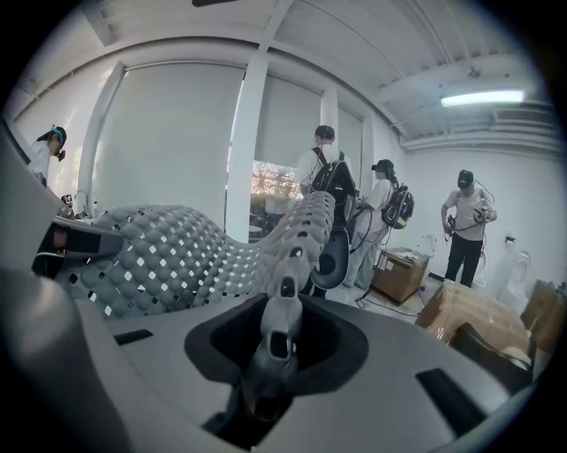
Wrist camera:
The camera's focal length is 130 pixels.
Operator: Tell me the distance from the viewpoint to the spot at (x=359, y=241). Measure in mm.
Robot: It's roughly 1332 millimeters from the lens.
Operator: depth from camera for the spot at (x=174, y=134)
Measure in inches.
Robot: It's 33.5 inches away.
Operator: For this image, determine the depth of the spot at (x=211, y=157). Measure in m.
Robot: Looks like 1.042 meters.
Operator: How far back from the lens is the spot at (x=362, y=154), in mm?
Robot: It's 1701 millimeters away.
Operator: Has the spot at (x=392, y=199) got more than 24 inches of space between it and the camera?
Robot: yes
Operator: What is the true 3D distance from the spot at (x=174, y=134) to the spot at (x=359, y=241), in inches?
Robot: Approximately 83.6 inches.
